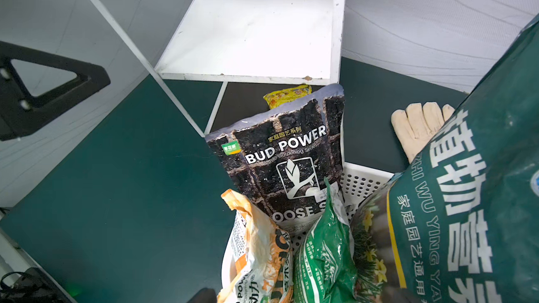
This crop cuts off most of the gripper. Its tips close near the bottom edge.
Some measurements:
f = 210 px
Input: What is the separation between the fingertips and the large dark green bag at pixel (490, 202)? [meters] Roughly is fine. Just the number.
Output: 0.13
